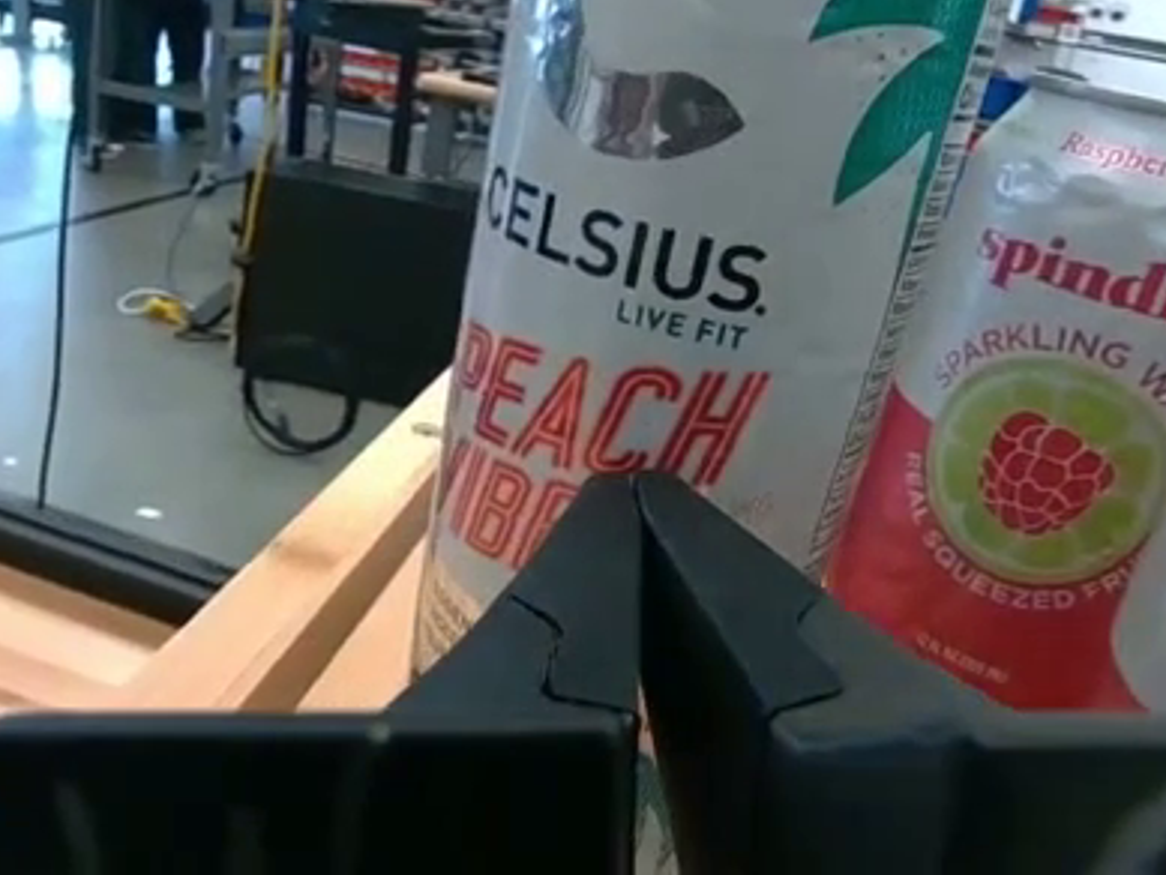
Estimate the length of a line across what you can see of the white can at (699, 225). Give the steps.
Real size ≈ 5.0 cm
Endpoints: (484, 187), (915, 264)
Size in pixels = √((915 - 484)² + (264 - 187)²) = 438 px
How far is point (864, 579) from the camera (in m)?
0.21
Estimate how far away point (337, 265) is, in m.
2.40
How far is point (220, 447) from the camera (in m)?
2.21
